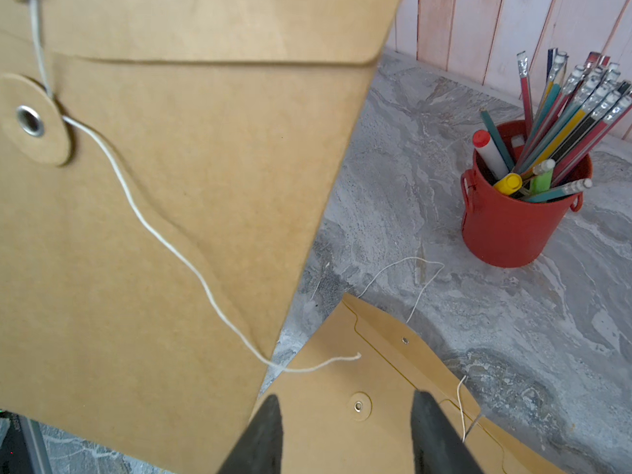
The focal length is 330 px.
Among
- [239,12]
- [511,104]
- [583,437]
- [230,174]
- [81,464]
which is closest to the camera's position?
[239,12]

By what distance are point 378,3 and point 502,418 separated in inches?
13.34

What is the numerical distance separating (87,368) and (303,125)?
0.505ft

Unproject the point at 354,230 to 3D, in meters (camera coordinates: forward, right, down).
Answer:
(0.430, 0.053, -0.009)

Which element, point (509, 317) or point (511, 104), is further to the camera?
point (511, 104)

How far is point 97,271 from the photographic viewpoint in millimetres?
137

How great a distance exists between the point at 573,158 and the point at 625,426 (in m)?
0.220

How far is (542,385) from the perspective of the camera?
291 mm

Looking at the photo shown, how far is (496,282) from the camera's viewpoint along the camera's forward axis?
1.137ft

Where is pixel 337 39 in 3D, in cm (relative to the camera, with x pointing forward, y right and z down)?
(7.6, 0.5, -4.4)

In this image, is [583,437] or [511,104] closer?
[583,437]

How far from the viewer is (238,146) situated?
0.323 feet

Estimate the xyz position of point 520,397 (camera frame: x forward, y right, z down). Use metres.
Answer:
(0.291, 0.193, 0.140)

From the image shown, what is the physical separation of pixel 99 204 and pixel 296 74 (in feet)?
0.271

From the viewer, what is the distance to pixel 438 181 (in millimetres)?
431

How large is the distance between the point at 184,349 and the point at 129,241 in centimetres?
4.7

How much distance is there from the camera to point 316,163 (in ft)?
0.314

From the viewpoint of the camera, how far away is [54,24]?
0.308 feet

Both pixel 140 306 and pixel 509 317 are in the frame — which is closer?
pixel 140 306

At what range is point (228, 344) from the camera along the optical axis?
0.136 m

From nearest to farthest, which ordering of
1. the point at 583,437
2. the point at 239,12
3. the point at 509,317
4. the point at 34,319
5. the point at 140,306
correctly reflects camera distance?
the point at 239,12, the point at 140,306, the point at 34,319, the point at 583,437, the point at 509,317

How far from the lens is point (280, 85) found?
0.087 m

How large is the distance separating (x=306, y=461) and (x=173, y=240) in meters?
0.282
